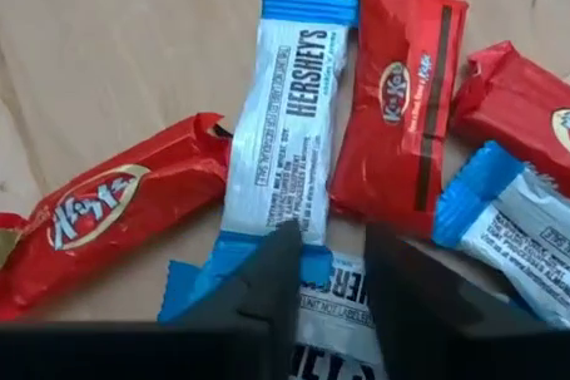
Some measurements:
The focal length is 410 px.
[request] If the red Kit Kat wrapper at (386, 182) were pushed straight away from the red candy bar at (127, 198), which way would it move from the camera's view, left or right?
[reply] Right.
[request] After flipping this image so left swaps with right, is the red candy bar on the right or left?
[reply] Right.
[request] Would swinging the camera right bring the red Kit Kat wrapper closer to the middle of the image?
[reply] Yes.
